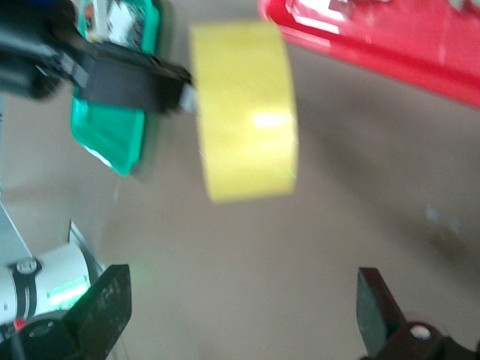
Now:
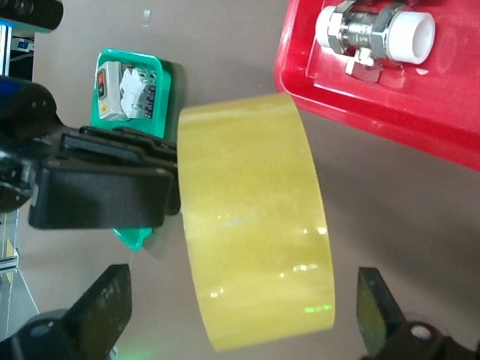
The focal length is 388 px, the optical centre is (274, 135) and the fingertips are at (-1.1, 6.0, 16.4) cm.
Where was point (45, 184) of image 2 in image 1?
[93, 70]
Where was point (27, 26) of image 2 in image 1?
out of view
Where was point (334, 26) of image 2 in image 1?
out of view
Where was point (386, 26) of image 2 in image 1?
out of view
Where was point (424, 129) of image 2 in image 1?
[386, 57]
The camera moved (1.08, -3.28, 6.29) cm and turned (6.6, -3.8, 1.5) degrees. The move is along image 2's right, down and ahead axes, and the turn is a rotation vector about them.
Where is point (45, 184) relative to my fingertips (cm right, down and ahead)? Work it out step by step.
Same point in image 1: (93, 70)
Lens distortion: small
Corrected for the turn = (93, 70) rotated by (-6.6, 3.8, -1.5) degrees = (124, 121)
Parallax in x = 124 - 45 = 79 px
Pixels from centre = 124 - 274 = -150 px
Depth = (focal length * move right - pixels from centre * move ahead) / parallax = (388 * 1.08 - (-150) * 6.29) / 79 = (419.04 - (-943.5)) / 79 = 1362.54 / 79 = 17.2 cm
Right of the camera ≈ -10.3 cm
Down from the camera ≈ 2.2 cm
Offset = (right, down, depth) - fingertips = (-10.3, 2.2, 17.2) - (-1.1, 6.0, 16.4) = (-9.2, -3.8, 0.8) cm
Between the fingers? no
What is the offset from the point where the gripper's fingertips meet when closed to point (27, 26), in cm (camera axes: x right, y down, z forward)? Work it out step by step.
Same point in image 1: out of view, so can't triangulate
Depth by eye ≈ 24.0 cm
Right of the camera ≈ -15.5 cm
Down from the camera ≈ -6.8 cm
Offset = (right, down, depth) - fingertips = (-15.5, -6.8, 24.0) - (-1.1, 6.0, 16.4) = (-14.4, -12.8, 7.6) cm
Between the fingers? no
